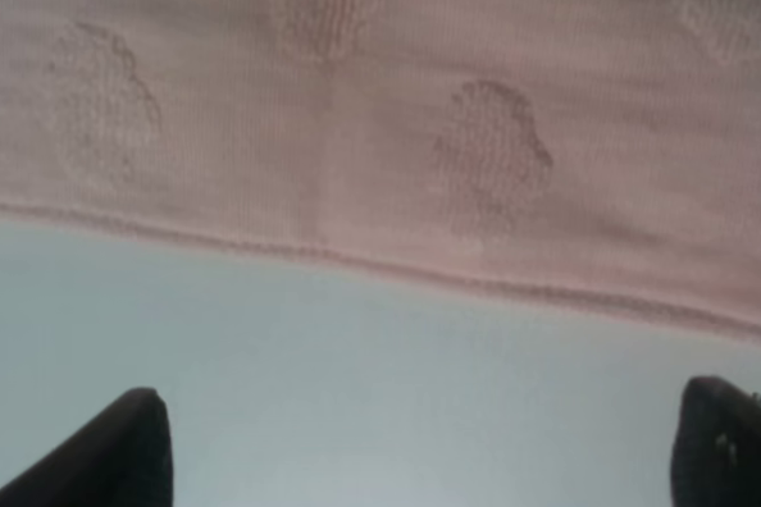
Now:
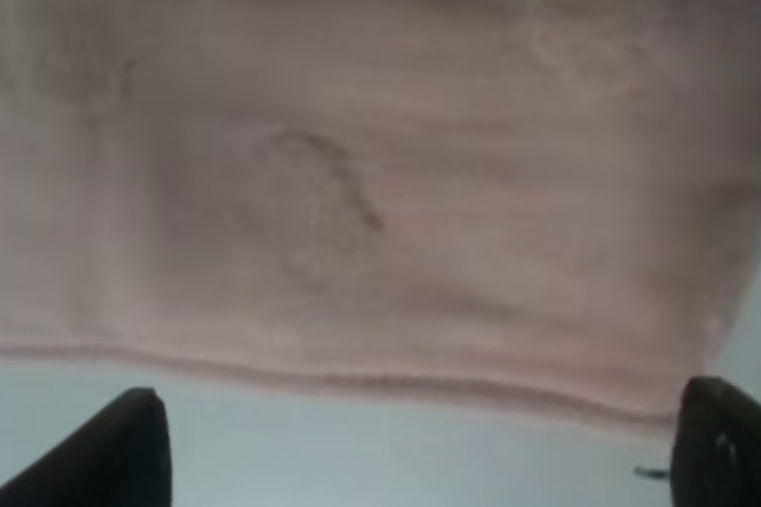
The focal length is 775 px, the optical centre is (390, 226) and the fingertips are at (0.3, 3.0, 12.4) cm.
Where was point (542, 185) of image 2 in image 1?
[685, 133]
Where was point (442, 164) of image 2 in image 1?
[603, 112]
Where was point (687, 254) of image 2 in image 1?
out of view
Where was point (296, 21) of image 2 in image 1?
out of view
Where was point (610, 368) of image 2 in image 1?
[741, 290]
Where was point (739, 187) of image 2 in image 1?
out of view
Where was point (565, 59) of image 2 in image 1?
[709, 29]
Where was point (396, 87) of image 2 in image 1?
[569, 48]
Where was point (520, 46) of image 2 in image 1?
[672, 18]
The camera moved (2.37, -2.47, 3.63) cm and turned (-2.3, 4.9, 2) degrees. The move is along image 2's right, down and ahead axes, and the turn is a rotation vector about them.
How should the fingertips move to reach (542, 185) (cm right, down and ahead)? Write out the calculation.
Match in image 1: (685, 133)
Lens distortion: small
With the camera's turn undone = (685, 133) rotated by (2.3, -4.9, -2) degrees = (609, 95)
Disparity in y = 95 - 185 = -90 px
Pixels from centre = 95 - 226 = -131 px
Depth = (focal length * move down - pixels from centre * move ahead) / disparity = (775 * (-2.47) - (-131) * 3.63) / (-90) = (-1914.25 - (-475.53)) / (-90) = -1438.72 / (-90) = 16.0 cm
Right of the camera = (x - centre x) * depth / focal length = (542 - 390) * 16.0 / 775 = 3.1 cm
Down from the camera = (y - centre y) * depth / focal length = (185 - 226) * 16.0 / 775 = -0.8 cm
Offset = (right, down, depth) - fingertips = (3.1, -0.8, 16.0) - (0.3, 3.0, 12.4) = (2.8, -3.8, 3.6) cm
If I closed now, would that point be between the fingertips? no
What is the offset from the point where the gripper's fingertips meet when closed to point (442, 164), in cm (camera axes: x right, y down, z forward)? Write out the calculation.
Match in image 1: (603, 112)
Lens distortion: small
With the camera's turn undone = (603, 112) rotated by (2.3, -4.9, -2) degrees = (530, 76)
Disparity in x = 530 - 442 = 88 px
Pixels from centre = 530 - 390 = 140 px
Depth = (focal length * move right - pixels from centre * move ahead) / disparity = (775 * 2.37 - 140 * 3.63) / 88 = (1836.75 - 508.2) / 88 = 1328.55 / 88 = 15.1 cm
Right of the camera = (x - centre x) * depth / focal length = (442 - 390) * 15.1 / 775 = 1.0 cm
Down from the camera = (y - centre y) * depth / focal length = (164 - 226) * 15.1 / 775 = -1.2 cm
Offset = (right, down, depth) - fingertips = (1.0, -1.2, 15.1) - (0.3, 3.0, 12.4) = (0.7, -4.2, 2.7) cm
If I closed now, would that point be between the fingertips? no
